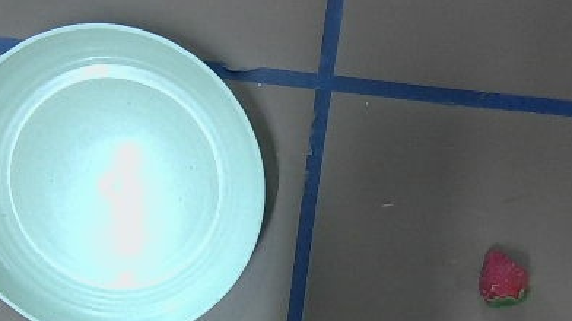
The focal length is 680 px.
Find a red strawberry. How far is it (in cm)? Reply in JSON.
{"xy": [505, 279], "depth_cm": 43.0}
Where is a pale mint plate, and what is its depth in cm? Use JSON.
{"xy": [107, 168], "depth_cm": 43.7}
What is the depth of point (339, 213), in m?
0.448
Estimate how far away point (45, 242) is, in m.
0.447
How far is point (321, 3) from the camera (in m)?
0.419
